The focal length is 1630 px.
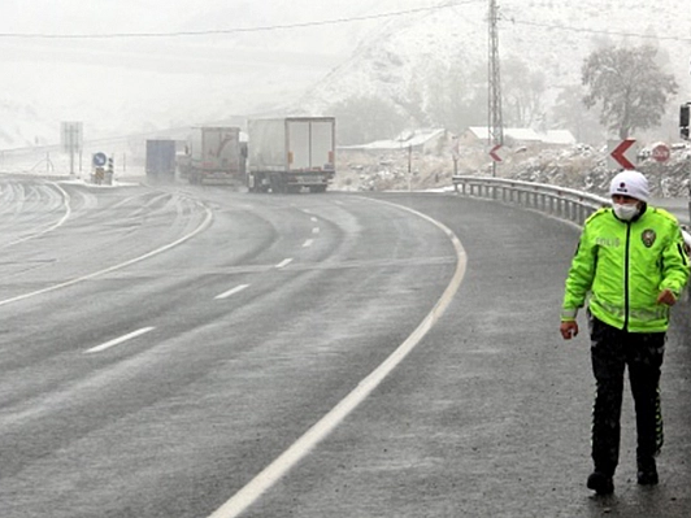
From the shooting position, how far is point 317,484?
919cm

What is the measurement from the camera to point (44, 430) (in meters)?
11.3

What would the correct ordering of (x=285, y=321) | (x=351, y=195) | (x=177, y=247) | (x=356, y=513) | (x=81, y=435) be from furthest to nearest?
(x=351, y=195)
(x=177, y=247)
(x=285, y=321)
(x=81, y=435)
(x=356, y=513)

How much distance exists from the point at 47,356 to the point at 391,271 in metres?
11.1

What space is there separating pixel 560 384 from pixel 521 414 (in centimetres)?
163

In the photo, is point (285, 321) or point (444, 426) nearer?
point (444, 426)

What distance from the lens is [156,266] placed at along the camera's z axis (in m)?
28.9

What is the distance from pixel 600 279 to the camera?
911 centimetres

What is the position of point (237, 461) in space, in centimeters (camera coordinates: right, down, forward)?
(-67, 124, 997)

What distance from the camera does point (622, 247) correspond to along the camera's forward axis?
29.5 ft

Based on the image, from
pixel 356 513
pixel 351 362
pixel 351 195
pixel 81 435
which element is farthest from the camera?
pixel 351 195

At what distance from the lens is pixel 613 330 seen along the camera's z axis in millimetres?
9034

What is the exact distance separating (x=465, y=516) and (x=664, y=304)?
1.67m

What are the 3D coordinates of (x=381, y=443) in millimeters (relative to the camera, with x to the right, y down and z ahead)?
(232, 1199, 10584)

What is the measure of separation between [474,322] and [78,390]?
6366 millimetres

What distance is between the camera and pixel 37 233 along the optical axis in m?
42.5

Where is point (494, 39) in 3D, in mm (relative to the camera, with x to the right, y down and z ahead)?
(6816, -10062, 74687)

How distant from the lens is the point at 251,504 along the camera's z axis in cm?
863

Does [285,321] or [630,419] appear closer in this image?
[630,419]

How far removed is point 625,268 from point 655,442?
3.22 ft

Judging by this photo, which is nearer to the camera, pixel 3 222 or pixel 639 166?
pixel 3 222

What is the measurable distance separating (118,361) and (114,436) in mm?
4591

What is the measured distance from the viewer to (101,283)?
25502mm
